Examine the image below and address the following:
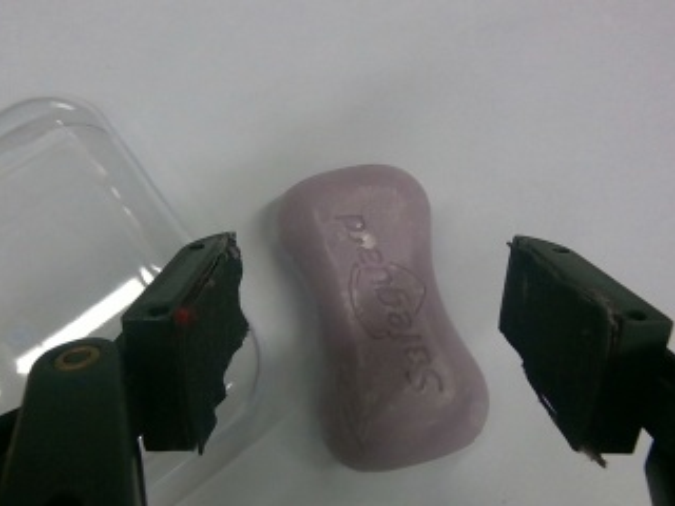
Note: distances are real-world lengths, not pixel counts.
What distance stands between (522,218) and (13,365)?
7.34 inches

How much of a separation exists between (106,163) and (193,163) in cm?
3.2

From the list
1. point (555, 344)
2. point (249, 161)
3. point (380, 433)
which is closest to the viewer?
point (555, 344)

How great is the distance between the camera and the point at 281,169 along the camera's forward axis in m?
0.174

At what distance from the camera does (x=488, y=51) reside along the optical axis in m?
0.197

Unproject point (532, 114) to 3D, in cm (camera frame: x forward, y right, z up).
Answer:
(18.9, 8.0, 5.7)

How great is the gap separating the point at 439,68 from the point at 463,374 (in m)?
0.129

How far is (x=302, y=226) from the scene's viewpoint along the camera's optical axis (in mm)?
140

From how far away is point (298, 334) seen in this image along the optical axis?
0.518 feet

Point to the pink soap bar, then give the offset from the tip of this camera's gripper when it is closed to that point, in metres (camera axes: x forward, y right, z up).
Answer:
(384, 317), offset (0.016, 0.005, -0.011)

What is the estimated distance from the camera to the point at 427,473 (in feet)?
0.489

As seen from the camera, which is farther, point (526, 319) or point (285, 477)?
point (285, 477)

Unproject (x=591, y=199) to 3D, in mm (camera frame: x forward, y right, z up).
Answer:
(181, 100, 21)

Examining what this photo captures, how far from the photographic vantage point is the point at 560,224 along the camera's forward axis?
0.579ft

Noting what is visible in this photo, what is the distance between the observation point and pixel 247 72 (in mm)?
185

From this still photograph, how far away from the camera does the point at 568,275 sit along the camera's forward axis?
0.081 m

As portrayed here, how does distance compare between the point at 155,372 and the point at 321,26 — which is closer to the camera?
the point at 155,372

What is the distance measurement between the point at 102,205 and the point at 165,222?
0.024 metres

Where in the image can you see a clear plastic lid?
(13, 241)
